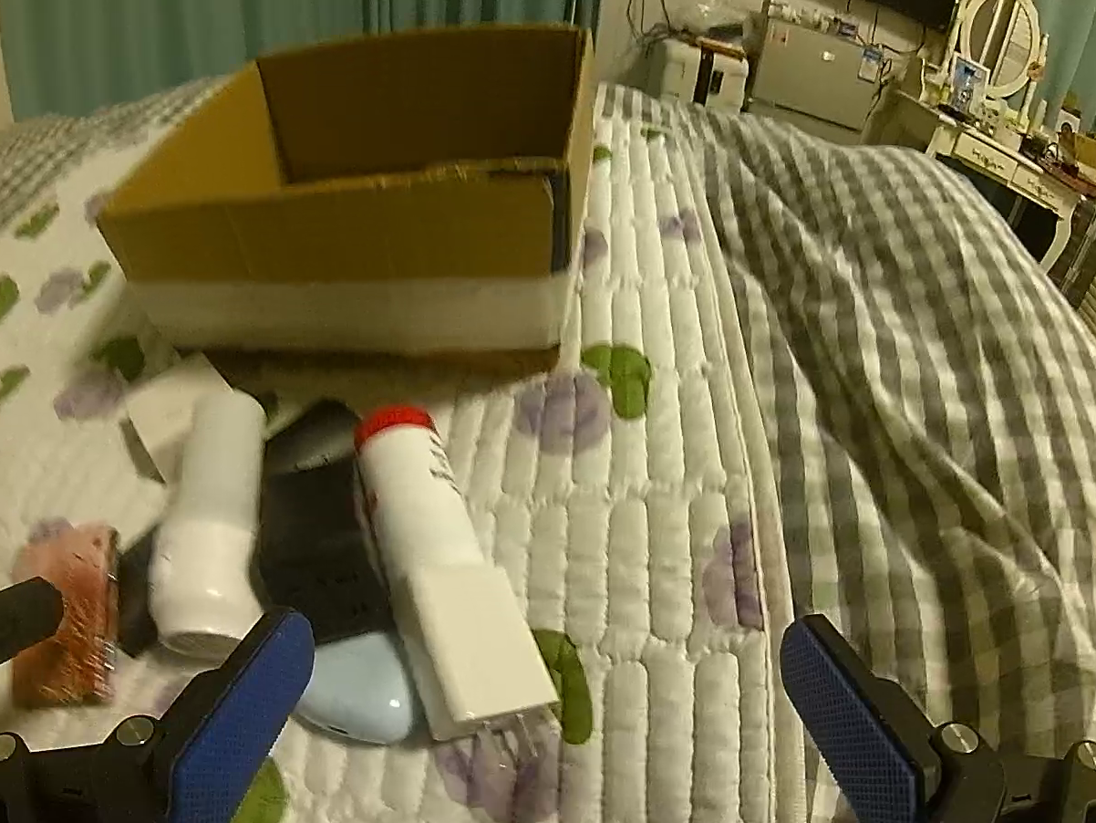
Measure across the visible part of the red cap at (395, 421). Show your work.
Actual size ~ 3.1 cm
Edge pixels: (354, 433), (427, 413)
Apparent size = sqrt((427 - 354)**2 + (433 - 413)**2) = 76 px
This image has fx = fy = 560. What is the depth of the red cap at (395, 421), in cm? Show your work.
Depth = focal length * actual size / apparent size = 560 * 3.1 / 76 = 22.8 cm
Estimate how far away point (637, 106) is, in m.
0.462
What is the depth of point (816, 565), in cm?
17.3
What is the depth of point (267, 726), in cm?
8.2
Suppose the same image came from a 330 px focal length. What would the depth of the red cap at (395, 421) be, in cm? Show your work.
Depth = focal length * actual size / apparent size = 330 * 3.1 / 76 = 13.5 cm
